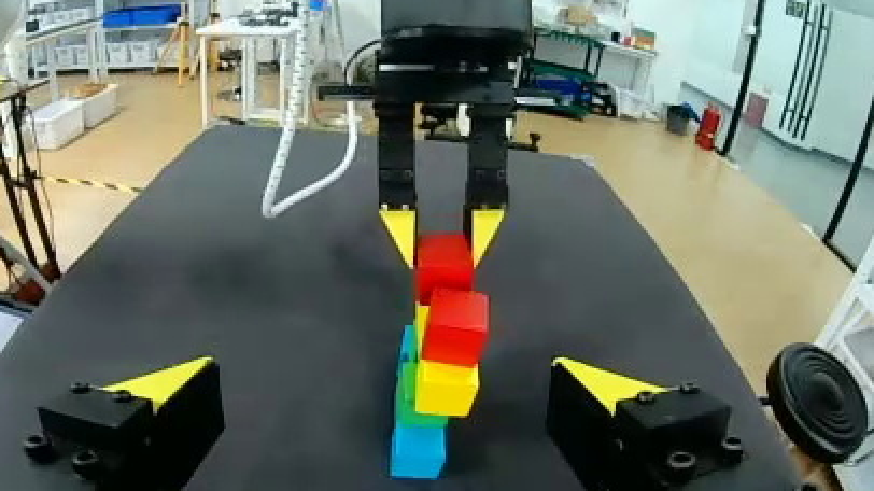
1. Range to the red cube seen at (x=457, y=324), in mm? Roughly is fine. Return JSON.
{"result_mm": 221}
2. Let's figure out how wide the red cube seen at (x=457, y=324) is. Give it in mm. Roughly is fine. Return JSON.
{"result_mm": 31}
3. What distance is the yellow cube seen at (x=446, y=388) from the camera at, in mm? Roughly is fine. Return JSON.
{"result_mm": 225}
